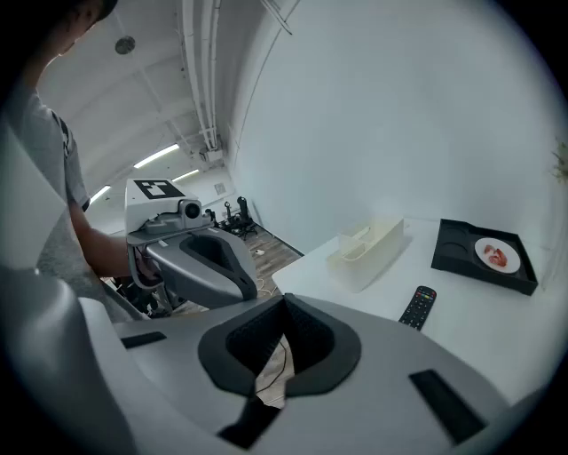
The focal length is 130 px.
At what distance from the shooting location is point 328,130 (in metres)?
0.65

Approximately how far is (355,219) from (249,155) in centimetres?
188.5

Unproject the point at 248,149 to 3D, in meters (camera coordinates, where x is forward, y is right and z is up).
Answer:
(1.904, -0.572, 1.233)

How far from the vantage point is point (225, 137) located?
2.76 meters

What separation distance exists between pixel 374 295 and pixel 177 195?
40.9cm

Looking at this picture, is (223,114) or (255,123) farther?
(223,114)

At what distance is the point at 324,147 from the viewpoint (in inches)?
29.56

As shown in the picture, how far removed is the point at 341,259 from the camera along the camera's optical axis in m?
0.28

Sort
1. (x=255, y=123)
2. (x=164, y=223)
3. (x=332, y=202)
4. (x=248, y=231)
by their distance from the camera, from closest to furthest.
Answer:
(x=164, y=223), (x=332, y=202), (x=255, y=123), (x=248, y=231)

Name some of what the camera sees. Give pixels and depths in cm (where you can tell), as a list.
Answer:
- container (368, 251): 25.9 cm
- remote (417, 308)

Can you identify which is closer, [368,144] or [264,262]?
[368,144]

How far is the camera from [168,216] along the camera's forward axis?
11.9 centimetres

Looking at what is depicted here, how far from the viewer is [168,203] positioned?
0.386 feet

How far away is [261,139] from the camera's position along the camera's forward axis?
4.657 feet

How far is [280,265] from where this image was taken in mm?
1916

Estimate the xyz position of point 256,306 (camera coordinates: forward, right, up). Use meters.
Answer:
(0.084, -0.019, -0.053)

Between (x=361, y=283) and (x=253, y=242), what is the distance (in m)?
3.10
